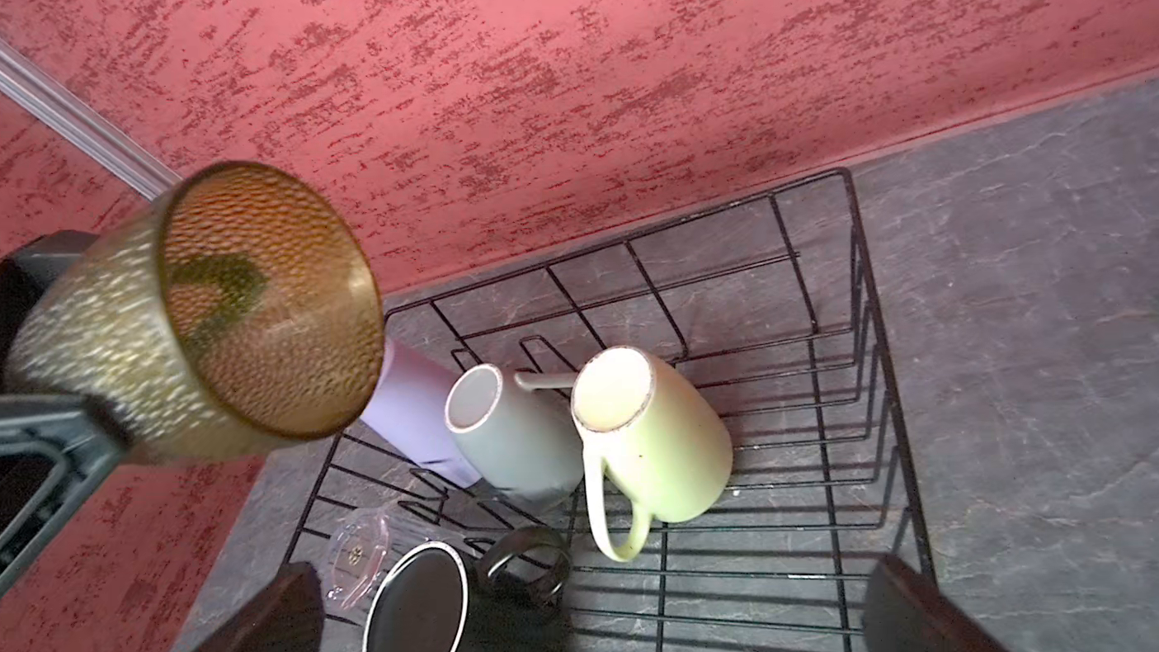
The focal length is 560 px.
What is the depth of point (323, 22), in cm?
52.8
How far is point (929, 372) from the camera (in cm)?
37.5
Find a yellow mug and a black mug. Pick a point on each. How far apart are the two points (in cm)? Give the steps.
Yellow mug: at (652, 432), depth ≈ 32.2 cm
Black mug: at (465, 628), depth ≈ 30.7 cm
Difference across the image ≈ 14.4 cm
Depth difference = 32.2 - 30.7 = 1.5 cm
Straight-line distance = √(difference across the image² + depth difference²) = √(14.4² + 1.5²) = 14.5 cm
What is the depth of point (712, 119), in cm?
53.4
